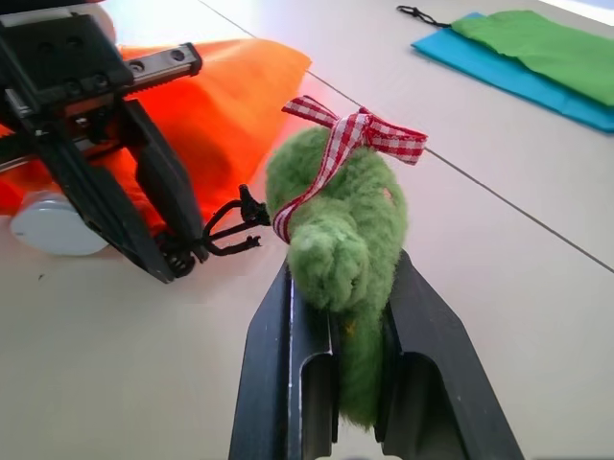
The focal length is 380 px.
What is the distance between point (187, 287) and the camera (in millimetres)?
166

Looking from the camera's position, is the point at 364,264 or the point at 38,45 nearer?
the point at 364,264

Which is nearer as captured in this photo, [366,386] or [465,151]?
[366,386]

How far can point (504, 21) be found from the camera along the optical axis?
42.7cm

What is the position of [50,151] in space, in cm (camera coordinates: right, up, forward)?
(-8.9, 2.7, 13.1)

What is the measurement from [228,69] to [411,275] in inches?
8.05

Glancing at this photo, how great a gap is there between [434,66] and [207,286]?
30.9 cm

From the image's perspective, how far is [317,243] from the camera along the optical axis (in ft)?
0.20

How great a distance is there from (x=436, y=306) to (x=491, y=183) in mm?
208

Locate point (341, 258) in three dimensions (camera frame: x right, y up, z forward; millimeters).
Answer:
(6, -5, 62)

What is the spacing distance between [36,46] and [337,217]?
0.12 metres

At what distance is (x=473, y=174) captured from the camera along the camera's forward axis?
0.25 meters

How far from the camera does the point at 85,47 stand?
0.446 ft

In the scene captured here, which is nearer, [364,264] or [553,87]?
[364,264]

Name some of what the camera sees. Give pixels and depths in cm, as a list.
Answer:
- soft green ball (341, 235): 6.5 cm

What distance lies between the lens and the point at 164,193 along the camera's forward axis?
0.518ft

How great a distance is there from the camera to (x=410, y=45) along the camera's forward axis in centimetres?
38.6

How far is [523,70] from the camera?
0.36 metres
